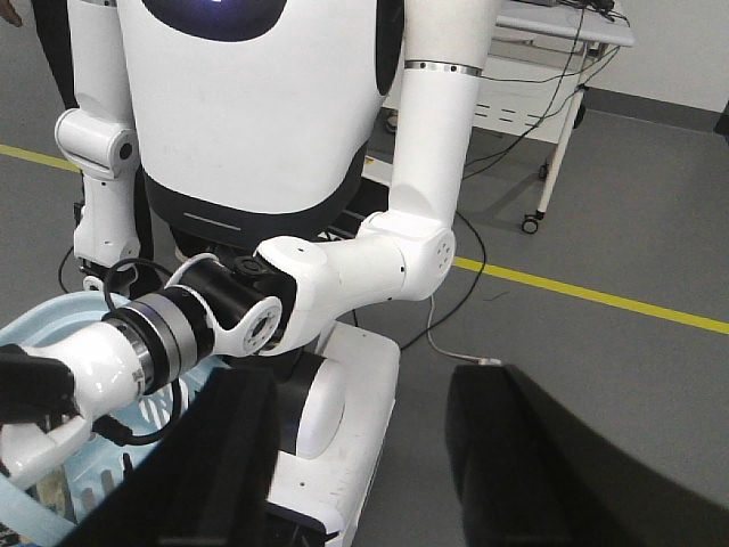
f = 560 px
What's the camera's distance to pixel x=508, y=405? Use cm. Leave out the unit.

10.2

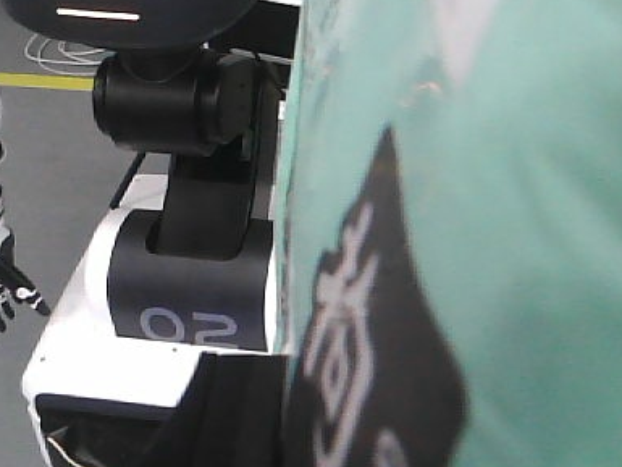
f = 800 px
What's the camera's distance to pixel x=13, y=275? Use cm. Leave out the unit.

108.9

